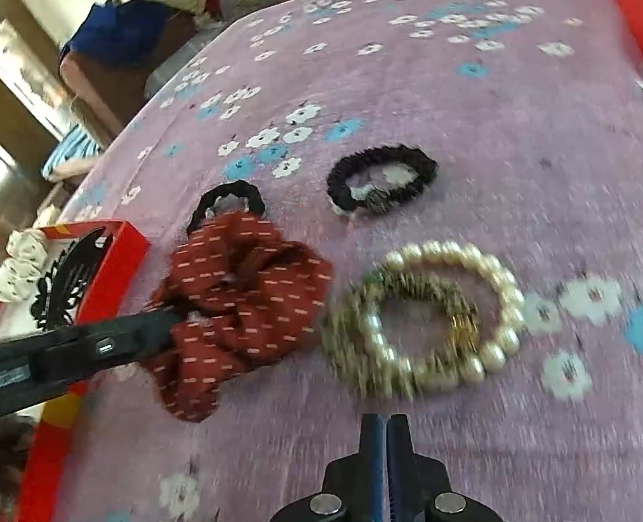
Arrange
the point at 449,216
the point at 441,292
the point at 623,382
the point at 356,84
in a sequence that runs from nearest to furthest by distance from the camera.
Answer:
the point at 623,382, the point at 441,292, the point at 449,216, the point at 356,84

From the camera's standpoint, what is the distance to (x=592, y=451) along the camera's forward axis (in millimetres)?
99

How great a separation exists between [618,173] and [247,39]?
0.510 meters

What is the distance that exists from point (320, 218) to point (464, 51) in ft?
0.640

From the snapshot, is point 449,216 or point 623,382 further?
point 449,216

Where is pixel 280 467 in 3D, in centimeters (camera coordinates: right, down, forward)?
(-1.9, 8.4, 14.5)

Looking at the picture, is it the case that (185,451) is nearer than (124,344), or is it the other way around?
(124,344)

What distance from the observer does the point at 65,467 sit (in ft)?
0.651

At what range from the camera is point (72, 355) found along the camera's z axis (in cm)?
9.6

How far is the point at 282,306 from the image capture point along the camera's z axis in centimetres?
15.2

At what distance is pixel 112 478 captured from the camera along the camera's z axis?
0.582ft

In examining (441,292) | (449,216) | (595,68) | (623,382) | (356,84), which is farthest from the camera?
(356,84)

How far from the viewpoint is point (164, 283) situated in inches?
6.38

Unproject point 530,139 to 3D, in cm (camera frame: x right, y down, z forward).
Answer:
(11.5, -7.4, 19.1)

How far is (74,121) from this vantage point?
9.688 feet

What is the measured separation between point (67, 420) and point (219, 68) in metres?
0.436

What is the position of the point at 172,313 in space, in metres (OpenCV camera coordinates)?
(-0.062, 0.019, 0.152)

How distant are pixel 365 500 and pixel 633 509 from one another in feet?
0.335

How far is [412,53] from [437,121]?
4.44 inches

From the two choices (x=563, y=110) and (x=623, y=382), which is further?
(x=563, y=110)

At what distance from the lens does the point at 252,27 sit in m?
0.533

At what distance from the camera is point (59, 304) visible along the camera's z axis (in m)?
0.237

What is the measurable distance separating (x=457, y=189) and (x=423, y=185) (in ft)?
0.058
